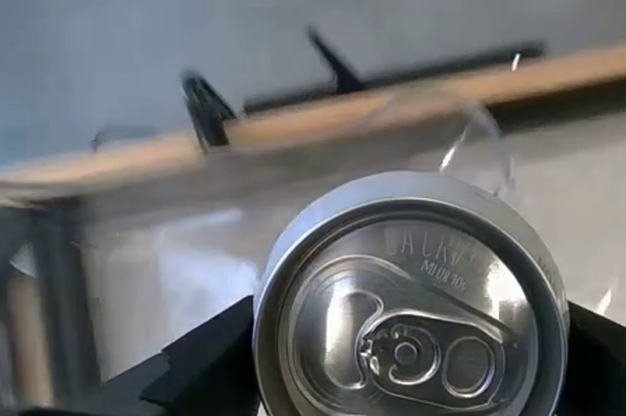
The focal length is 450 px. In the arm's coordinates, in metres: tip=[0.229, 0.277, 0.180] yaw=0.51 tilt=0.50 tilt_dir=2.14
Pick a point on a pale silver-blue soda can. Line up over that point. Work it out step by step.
Pale silver-blue soda can: pixel (410, 327)
Going straight down, the gripper lands at: (409, 319)
Gap right in the picture ≈ -0.001 m
Gap up in the picture ≈ 0.000 m
Picture right, in the arm's axes = (cos(yaw), sin(yaw)) = (cos(0.51), sin(0.51)) = (0.873, 0.488)
Picture up, in the arm's axes = (-sin(yaw), cos(yaw)) = (-0.488, 0.873)
Move = gap right × picture right + gap up × picture up = -0.001 × (0.873, 0.488) + 0.000 × (-0.488, 0.873) = (-0.001, 0.000) m
Goal = tip + move = (0.229, 0.277) + (-0.001, 0.000) = (0.228, 0.277) m
Length of the move = √((-0.001)² + 0.000²) = 0.001 m
Lined up already (within 0.02 m)? 0.001 < 0.02, so yes
